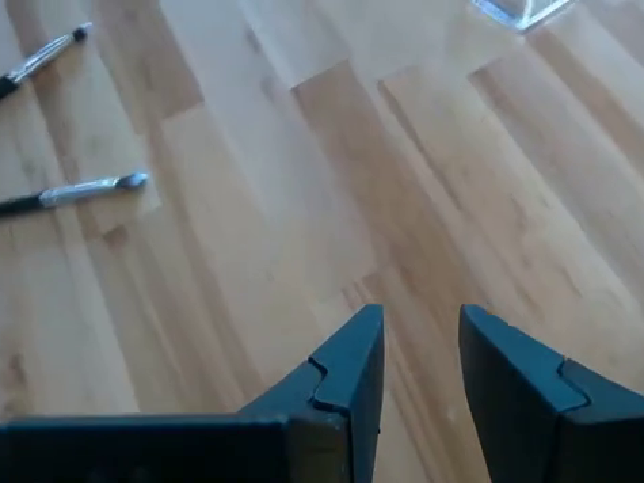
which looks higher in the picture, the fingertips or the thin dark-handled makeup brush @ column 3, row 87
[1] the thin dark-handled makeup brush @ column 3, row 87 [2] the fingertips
[1]

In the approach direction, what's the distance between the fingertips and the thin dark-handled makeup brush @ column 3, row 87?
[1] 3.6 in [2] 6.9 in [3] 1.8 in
[2]

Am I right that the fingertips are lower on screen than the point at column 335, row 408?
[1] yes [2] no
[2]

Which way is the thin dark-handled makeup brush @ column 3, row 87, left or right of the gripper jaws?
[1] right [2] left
[2]

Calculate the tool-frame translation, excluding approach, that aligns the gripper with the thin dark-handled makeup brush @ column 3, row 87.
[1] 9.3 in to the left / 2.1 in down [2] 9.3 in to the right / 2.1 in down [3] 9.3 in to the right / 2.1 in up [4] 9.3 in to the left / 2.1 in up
[4]

